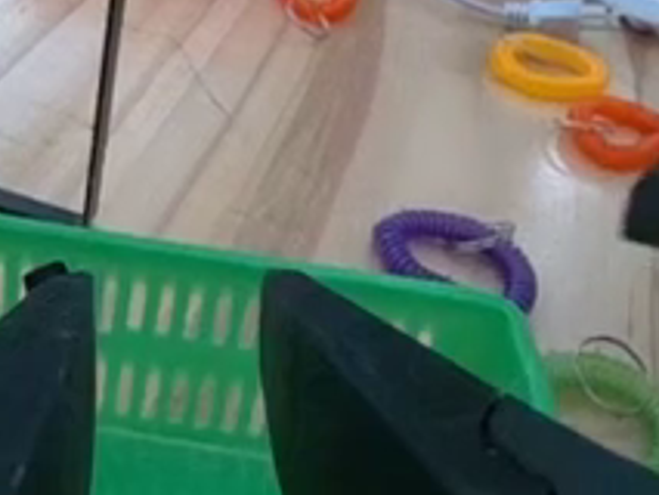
greater camera distance (pixel (289, 165), pixel (218, 490)): pixel (289, 165)
depth at pixel (651, 143): 0.45 m
pixel (403, 440) depth value: 0.07 m
pixel (505, 468) ↔ pixel (289, 165) distance: 0.33 m
depth offset pixel (474, 106) relative to pixel (289, 382): 0.37 m
distance pixel (218, 490) to pixel (474, 106): 0.25 m
pixel (505, 468) depth value: 0.07 m
